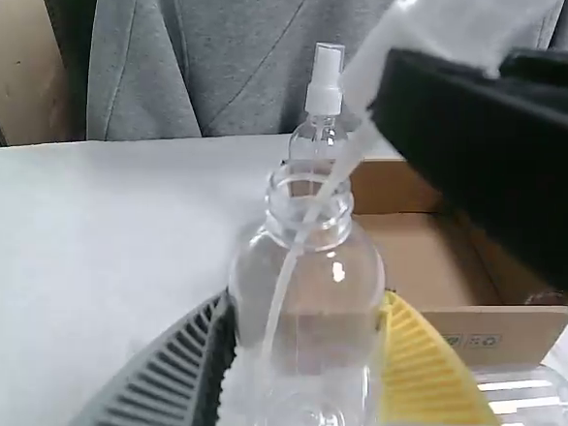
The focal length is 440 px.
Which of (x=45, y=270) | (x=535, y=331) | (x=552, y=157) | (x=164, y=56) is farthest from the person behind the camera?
(x=164, y=56)

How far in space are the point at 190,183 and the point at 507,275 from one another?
0.329 metres

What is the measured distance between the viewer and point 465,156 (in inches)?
3.14

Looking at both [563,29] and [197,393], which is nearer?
[197,393]

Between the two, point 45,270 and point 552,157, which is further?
point 45,270

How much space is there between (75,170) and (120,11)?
0.186 meters

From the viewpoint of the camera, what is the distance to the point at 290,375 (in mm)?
129

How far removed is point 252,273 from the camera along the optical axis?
0.123 meters

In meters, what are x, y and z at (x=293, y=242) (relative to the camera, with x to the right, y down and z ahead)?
(0.002, 0.008, 0.116)

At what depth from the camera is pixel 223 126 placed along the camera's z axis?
57.7 centimetres

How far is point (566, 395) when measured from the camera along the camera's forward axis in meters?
0.290

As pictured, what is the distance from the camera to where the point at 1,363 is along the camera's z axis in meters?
0.310

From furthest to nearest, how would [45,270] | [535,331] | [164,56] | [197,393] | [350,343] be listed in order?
[164,56] > [45,270] > [535,331] > [350,343] > [197,393]

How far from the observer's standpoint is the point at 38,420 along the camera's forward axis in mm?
276

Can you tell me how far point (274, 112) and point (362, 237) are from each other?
0.464 meters

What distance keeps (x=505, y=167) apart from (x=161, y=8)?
483 millimetres

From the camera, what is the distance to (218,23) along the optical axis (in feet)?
1.595

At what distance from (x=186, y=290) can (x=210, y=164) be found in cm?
20.0

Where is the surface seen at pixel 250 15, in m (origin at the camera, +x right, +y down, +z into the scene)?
(-0.036, -0.216, 0.480)

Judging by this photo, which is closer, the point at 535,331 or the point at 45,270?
the point at 535,331

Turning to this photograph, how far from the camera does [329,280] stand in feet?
0.384

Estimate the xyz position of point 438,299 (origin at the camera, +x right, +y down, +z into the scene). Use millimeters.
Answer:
(129, 72, 364)

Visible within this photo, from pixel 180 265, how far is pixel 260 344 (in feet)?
0.906
